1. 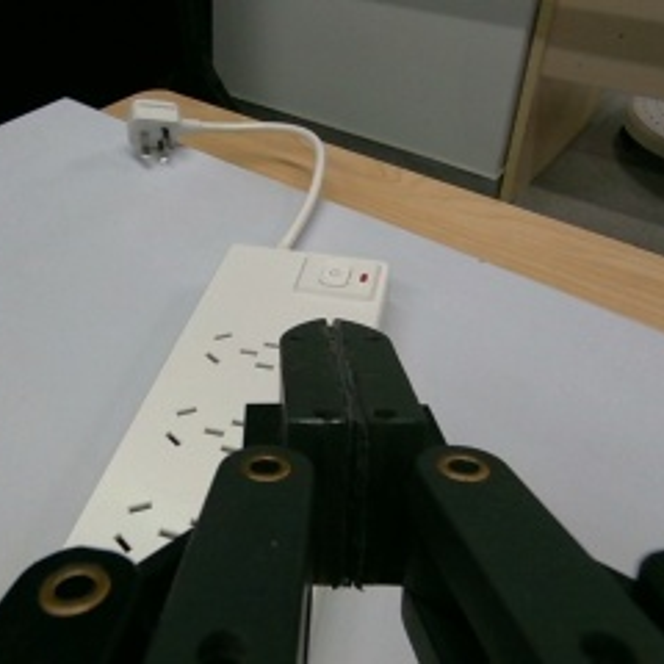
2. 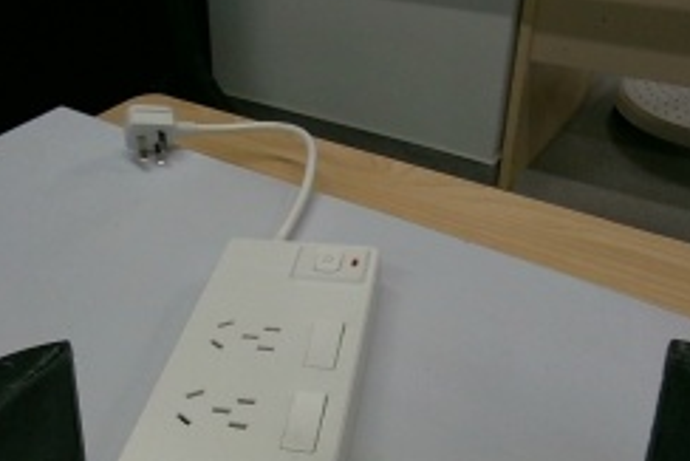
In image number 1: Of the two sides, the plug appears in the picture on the left.
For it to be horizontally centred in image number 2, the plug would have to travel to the right.
